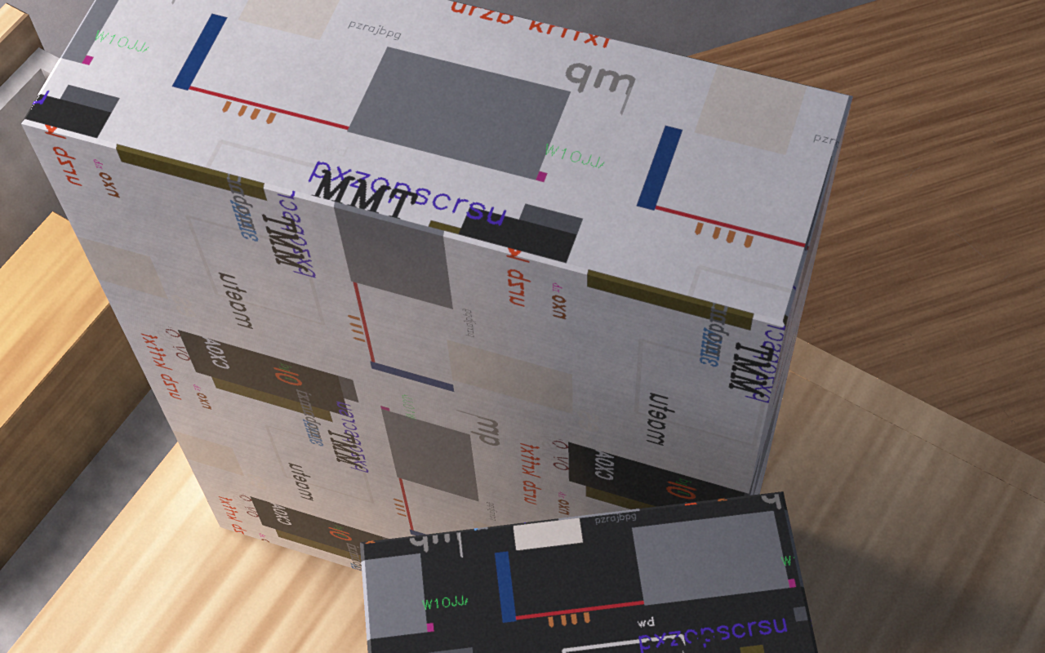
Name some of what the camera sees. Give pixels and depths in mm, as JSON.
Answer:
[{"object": "box", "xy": [438, 256], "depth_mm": 330}]

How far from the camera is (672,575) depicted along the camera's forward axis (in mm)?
334

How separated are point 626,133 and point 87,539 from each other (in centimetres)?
39.8

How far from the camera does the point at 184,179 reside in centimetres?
33.7

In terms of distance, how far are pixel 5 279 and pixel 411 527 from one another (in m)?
0.248

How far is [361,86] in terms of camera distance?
13.40 inches

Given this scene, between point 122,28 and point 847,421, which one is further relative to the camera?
point 847,421

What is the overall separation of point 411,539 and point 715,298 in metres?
0.083

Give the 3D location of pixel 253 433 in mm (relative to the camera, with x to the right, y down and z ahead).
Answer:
(-74, 29, 446)

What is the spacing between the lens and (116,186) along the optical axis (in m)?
0.349

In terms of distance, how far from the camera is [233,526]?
522mm

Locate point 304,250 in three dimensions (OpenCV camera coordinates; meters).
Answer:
(-0.046, -0.016, 0.346)

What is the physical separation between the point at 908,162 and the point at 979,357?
146mm

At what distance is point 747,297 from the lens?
312 mm

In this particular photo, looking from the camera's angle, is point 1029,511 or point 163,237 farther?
point 1029,511

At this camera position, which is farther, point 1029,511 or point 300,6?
point 1029,511

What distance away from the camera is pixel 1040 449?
94.3 centimetres

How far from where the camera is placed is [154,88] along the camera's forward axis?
1.121ft
